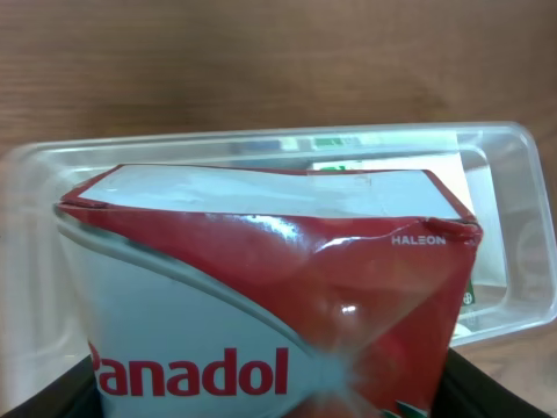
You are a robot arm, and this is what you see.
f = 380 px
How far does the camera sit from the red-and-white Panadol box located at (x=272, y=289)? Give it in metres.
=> 0.058 m
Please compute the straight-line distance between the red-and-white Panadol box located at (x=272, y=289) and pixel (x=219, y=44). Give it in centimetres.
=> 29.4 cm
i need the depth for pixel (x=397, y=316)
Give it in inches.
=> 2.4 in
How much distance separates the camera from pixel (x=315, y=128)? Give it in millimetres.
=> 323 mm
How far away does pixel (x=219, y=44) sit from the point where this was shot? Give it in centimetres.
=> 30.8 cm
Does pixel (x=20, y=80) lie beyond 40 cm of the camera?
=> No
